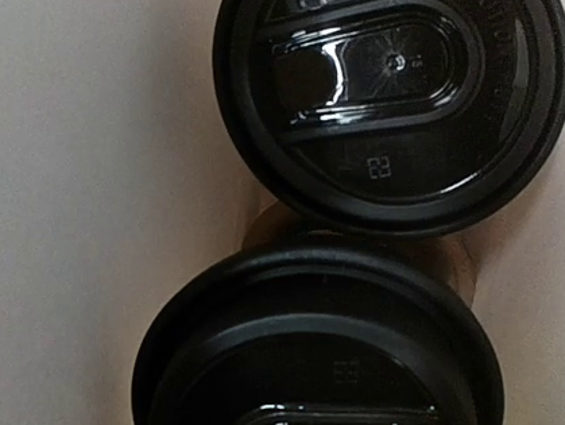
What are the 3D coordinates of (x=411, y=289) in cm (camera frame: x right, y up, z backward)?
(2.6, -1.5, -8.7)

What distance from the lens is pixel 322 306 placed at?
0.079 m

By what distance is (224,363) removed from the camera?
78 mm

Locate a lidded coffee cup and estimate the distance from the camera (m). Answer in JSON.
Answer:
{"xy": [321, 406], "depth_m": 0.077}

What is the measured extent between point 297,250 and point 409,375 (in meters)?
0.033

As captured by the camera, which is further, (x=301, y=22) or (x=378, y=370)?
(x=301, y=22)

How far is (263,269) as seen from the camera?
9.0 cm

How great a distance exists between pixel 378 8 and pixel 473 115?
3.4 centimetres

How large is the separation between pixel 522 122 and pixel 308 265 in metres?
0.062

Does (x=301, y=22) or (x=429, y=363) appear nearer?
(x=429, y=363)

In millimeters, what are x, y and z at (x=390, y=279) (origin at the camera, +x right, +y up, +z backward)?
(21, -13, -88)

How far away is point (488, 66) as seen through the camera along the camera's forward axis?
0.315 feet

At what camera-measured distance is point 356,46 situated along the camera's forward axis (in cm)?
10.2

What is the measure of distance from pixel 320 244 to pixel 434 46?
5.3 cm

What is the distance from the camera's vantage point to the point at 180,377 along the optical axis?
79mm

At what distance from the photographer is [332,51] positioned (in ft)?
0.341

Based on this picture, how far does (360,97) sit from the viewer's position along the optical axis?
0.346 ft

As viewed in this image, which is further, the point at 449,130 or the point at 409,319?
the point at 449,130
